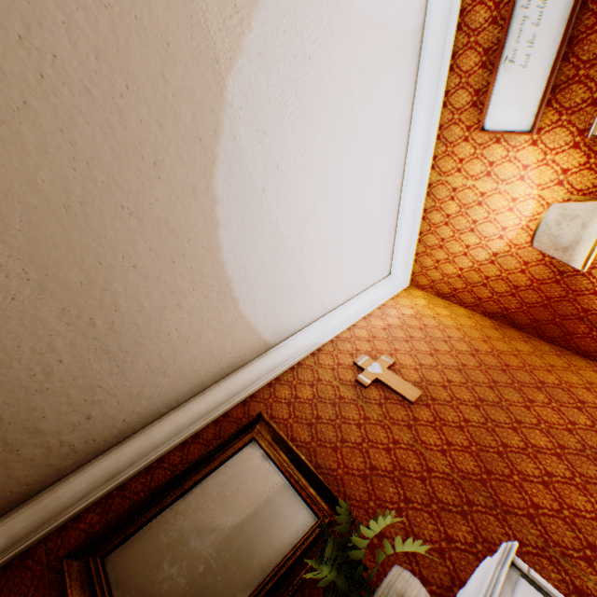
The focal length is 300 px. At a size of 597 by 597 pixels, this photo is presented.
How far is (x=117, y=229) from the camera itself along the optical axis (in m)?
1.64

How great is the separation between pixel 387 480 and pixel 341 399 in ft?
2.25

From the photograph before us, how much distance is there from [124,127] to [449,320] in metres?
3.29

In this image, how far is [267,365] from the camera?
280cm

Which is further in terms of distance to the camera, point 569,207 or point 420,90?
point 420,90

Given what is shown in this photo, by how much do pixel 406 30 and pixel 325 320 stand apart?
2.62 metres

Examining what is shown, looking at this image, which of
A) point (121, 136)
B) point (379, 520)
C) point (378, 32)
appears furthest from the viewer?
point (378, 32)

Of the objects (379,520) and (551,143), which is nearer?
(379,520)

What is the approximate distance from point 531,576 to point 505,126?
2.93 meters

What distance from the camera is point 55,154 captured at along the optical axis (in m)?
1.35

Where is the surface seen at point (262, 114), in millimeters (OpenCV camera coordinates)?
(-231, -1185, 1920)

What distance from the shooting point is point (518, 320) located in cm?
305

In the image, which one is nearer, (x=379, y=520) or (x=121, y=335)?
(x=379, y=520)

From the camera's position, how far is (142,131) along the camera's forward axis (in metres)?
1.54

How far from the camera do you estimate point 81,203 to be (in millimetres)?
1488

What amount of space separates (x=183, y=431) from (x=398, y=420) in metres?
1.68

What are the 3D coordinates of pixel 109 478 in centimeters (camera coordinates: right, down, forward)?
(-130, 124, 206)

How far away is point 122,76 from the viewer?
1398 mm

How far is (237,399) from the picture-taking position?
2539 mm

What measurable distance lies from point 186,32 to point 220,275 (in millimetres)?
1361

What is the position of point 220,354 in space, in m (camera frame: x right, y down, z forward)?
(-0.66, 0.48, 2.52)

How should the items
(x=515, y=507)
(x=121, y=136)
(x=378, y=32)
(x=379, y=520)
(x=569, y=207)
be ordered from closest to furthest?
(x=379, y=520) < (x=121, y=136) < (x=515, y=507) < (x=569, y=207) < (x=378, y=32)

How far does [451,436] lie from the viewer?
2217mm
